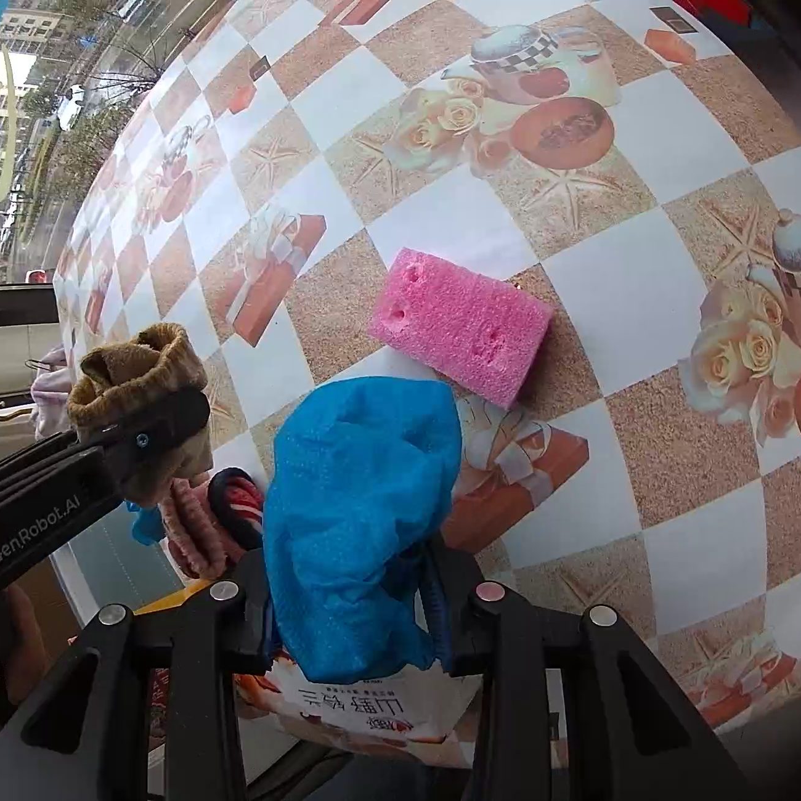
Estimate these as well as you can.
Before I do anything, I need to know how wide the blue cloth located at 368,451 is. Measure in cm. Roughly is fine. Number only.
4
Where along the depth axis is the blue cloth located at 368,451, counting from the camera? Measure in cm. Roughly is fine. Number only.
9
